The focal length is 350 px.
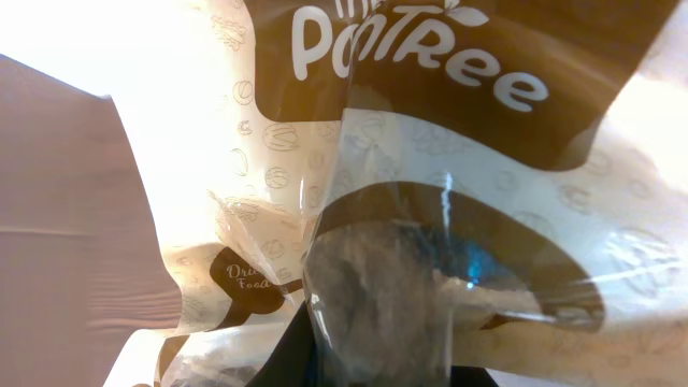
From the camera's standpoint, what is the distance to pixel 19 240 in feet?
1.36

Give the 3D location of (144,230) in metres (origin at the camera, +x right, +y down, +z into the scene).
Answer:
(-0.283, 0.051, 0.486)

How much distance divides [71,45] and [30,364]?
0.39 meters

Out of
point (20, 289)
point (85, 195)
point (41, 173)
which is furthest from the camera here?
point (85, 195)

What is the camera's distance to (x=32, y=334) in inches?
16.25

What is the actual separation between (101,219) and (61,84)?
202mm

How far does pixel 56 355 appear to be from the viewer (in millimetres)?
486

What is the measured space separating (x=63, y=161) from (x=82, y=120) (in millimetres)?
75

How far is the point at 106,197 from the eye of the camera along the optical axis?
51.2 centimetres

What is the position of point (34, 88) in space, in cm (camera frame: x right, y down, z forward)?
(-41.5, -14.0, 46.0)

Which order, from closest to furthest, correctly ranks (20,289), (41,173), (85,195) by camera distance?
(20,289) < (41,173) < (85,195)

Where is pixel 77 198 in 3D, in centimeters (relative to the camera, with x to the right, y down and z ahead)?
(-38.3, 0.6, 49.3)

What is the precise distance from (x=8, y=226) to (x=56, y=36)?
0.23m

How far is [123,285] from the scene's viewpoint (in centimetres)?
47.9

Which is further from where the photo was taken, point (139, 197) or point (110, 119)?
point (110, 119)

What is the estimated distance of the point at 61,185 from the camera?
1.547 ft

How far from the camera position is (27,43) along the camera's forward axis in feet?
1.39

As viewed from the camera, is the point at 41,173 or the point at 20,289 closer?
the point at 20,289

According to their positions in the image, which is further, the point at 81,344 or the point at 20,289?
the point at 81,344

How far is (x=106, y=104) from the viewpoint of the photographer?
1.780 ft

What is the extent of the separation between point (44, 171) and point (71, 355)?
0.838 ft

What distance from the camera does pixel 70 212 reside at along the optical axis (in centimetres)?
47.8

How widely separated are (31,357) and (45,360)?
0.337 ft
